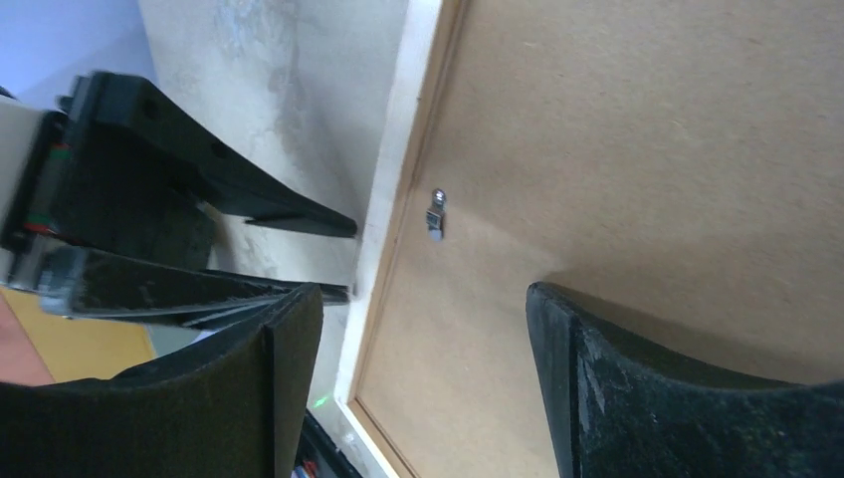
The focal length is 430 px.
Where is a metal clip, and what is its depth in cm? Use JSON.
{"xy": [435, 214], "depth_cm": 17.8}
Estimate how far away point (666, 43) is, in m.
0.10
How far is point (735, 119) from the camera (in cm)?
9.6
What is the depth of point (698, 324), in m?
0.12
